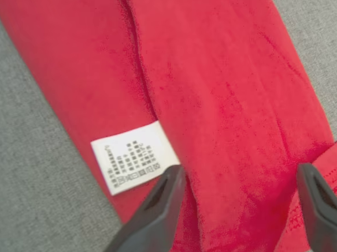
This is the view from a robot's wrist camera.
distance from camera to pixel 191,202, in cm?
Its depth is about 12.9 cm.
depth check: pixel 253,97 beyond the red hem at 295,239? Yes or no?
yes
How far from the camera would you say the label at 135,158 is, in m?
The camera is 0.131 m from the label at 135,158.
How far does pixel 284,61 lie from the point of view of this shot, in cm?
The depth is 15.7 cm.
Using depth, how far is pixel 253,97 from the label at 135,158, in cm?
~6.7 cm
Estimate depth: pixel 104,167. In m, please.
Depth: 0.127 m.
